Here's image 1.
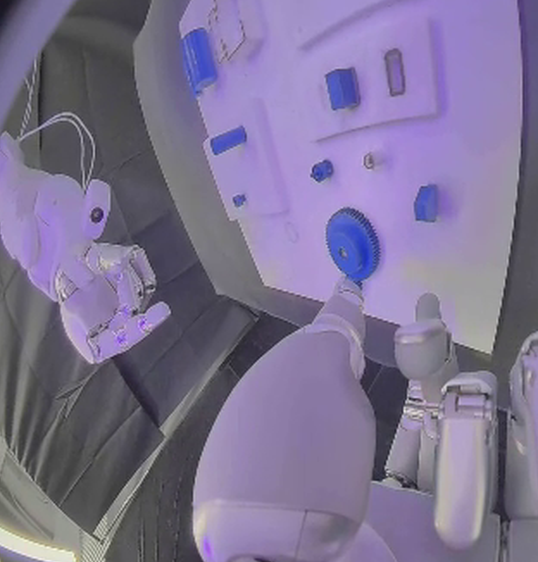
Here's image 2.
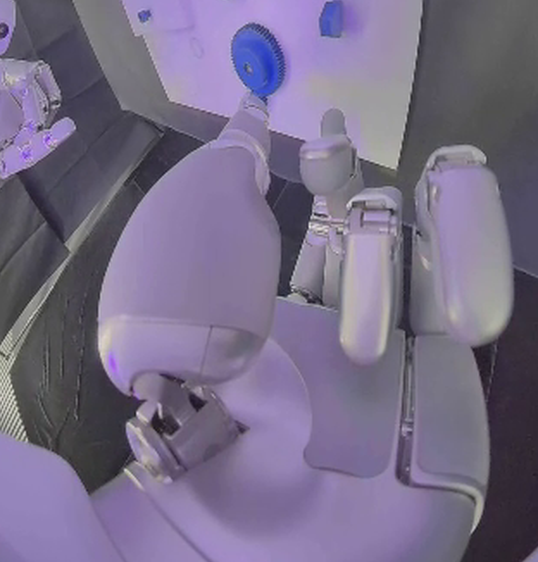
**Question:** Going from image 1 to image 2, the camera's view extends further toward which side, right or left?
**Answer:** right

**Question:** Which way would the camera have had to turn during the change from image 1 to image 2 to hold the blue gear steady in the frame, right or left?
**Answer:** left

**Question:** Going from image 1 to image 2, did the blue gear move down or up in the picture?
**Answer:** up

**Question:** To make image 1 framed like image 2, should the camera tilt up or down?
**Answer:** down

